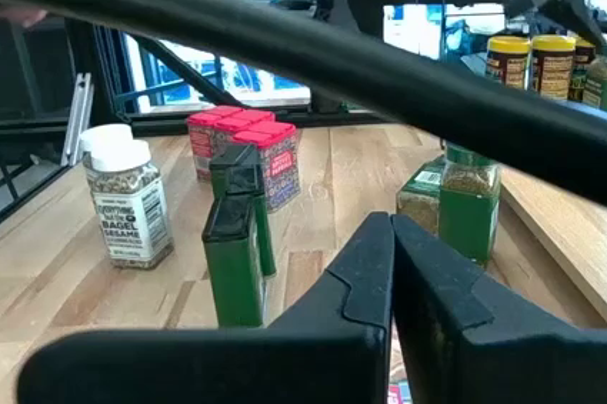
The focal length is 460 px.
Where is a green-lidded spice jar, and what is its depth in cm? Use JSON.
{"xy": [229, 234], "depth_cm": 22.4}
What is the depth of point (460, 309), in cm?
6.3
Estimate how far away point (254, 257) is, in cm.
24.0
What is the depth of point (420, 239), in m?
0.09
